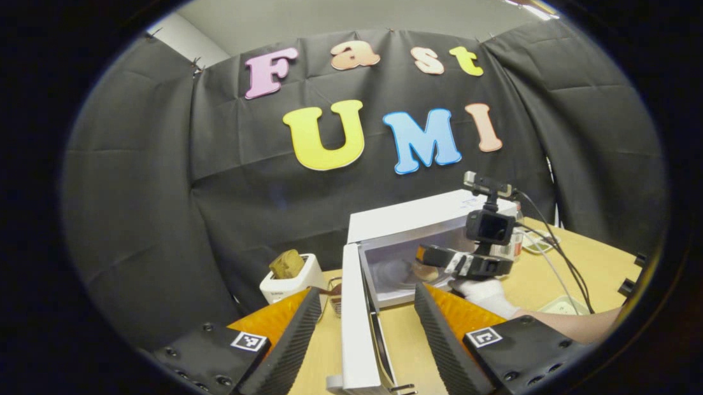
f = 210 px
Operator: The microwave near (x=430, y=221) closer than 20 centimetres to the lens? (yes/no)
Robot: no
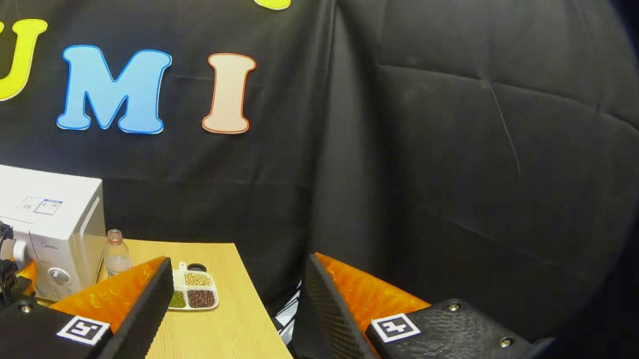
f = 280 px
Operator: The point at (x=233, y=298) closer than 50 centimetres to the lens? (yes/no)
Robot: no
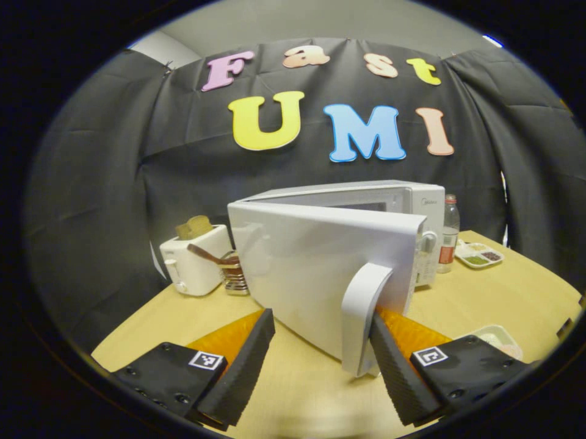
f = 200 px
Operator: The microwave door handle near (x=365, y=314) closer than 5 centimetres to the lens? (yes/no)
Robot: no
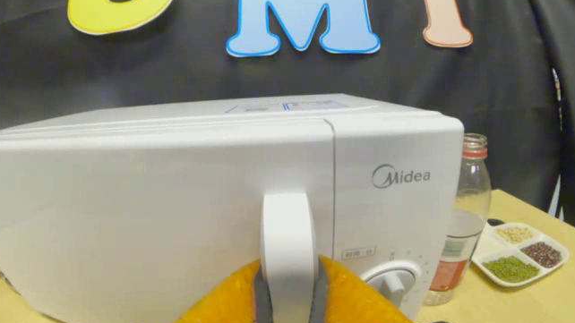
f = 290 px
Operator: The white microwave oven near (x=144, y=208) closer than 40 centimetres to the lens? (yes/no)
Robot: yes
